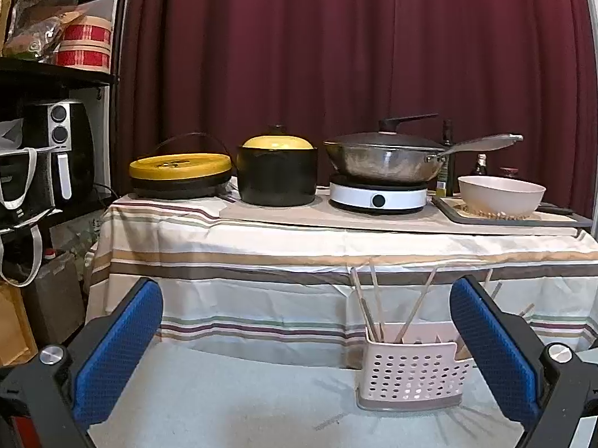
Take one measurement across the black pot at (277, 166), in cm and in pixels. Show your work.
Real size ~ 20.5 cm
Edges: (236, 166), (317, 166)
Size in pixels = 317 - 236 = 81 px
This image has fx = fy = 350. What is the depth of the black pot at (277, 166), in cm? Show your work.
Distance from the camera = focal length * real size / size in pixels = 350 * 20.5 / 81 = 88.6 cm
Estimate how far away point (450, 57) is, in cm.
105.9
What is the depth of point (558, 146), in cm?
95.4
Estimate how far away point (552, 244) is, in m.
0.635
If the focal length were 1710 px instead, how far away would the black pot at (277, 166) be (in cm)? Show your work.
Distance from the camera = focal length * real size / size in pixels = 1710 * 20.5 / 81 = 432.8 cm
